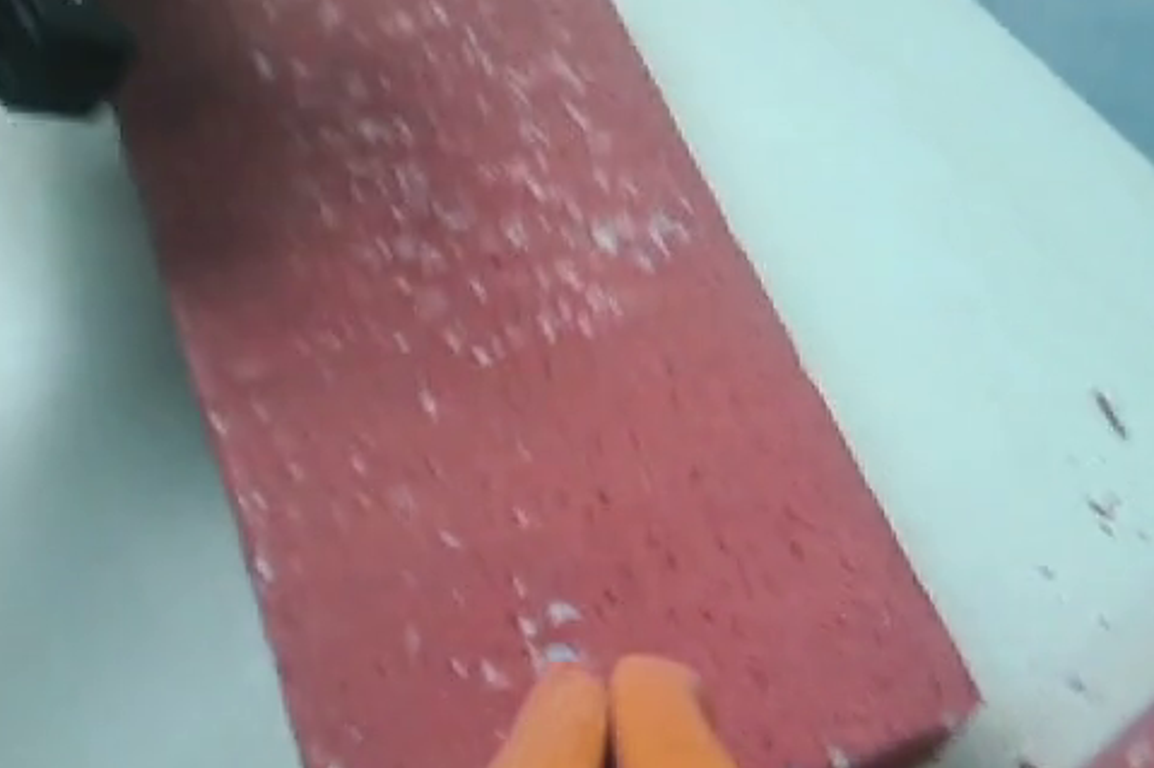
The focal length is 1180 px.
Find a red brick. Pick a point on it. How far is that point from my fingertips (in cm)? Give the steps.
Where the fingertips would meet: pixel (615, 754), depth ~ 12.0 cm
Red brick: pixel (519, 417), depth ~ 22.3 cm
Ahead = object depth - fingertip depth = 22.3 - 12.0 = 10.3 cm
Right of the fingertips ~ -1.9 cm
Down from the fingertips ~ -3.6 cm
Total distance = sqrt(ahead**2 + right**2 + down**2) = sqrt(10.3**2 + (-1.9)**2 + (-3.6)**2) = 11.1 cm
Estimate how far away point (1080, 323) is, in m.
0.303
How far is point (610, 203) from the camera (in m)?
0.249
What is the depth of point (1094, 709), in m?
0.256
